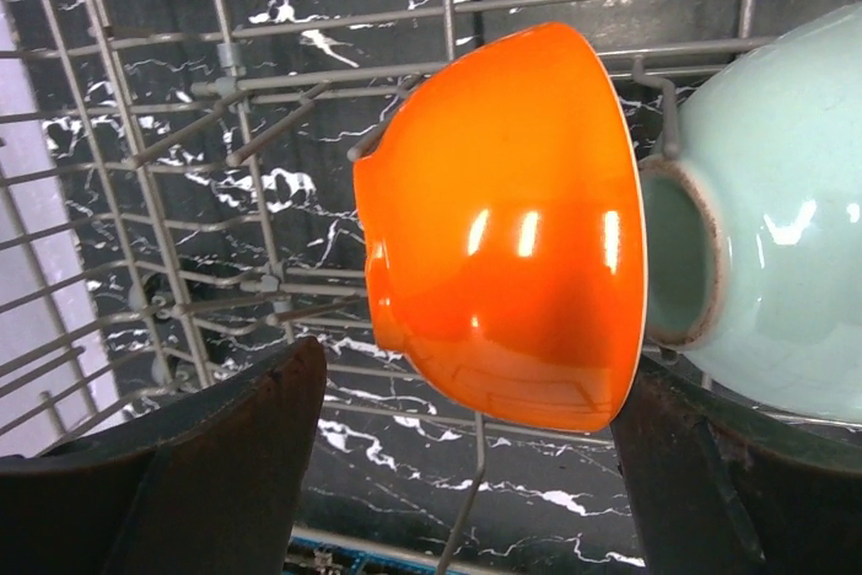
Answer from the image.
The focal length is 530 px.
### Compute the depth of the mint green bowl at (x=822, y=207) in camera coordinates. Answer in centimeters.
It's about 11.5 cm away.

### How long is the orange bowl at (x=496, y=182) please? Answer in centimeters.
Around 8.3 cm, longest side.

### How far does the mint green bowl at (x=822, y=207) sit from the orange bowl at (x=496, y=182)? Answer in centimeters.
My estimate is 7.4 cm.

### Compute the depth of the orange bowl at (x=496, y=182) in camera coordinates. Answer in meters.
Maybe 0.101 m.

